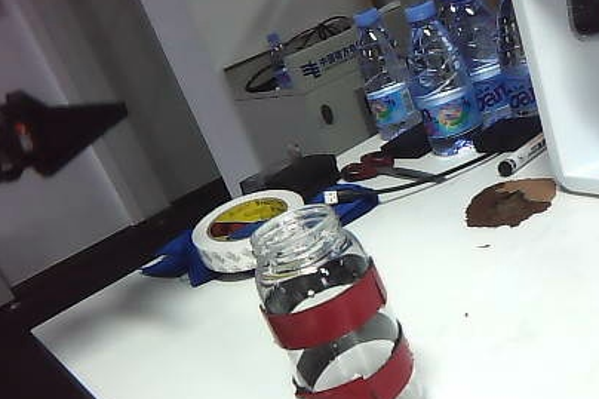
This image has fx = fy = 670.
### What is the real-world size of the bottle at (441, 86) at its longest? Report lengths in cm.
approximately 15.8 cm

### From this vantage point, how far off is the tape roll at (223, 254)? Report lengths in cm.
approximately 63.5 cm

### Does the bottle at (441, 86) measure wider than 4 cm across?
yes

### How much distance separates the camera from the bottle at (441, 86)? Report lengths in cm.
approximately 73.4 cm

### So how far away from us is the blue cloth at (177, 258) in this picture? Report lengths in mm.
approximately 734 mm

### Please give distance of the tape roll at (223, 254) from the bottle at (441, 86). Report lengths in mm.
approximately 299 mm

